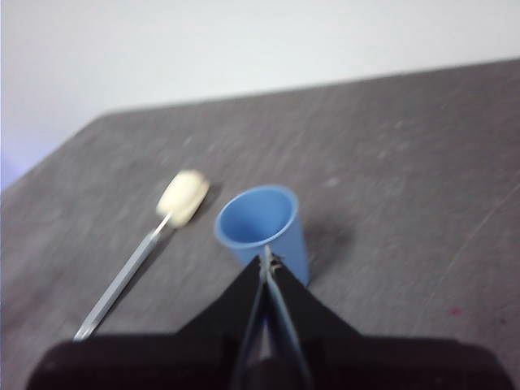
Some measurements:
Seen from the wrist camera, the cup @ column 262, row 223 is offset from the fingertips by 0.4 centimeters to the left.
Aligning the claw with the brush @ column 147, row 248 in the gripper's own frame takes 16.5 centimeters to the left and 18.4 centimeters down.
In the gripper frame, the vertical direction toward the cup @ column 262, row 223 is down.
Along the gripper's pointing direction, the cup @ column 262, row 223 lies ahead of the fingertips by 24.8 centimeters.
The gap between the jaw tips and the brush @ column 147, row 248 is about 41.6 centimeters.
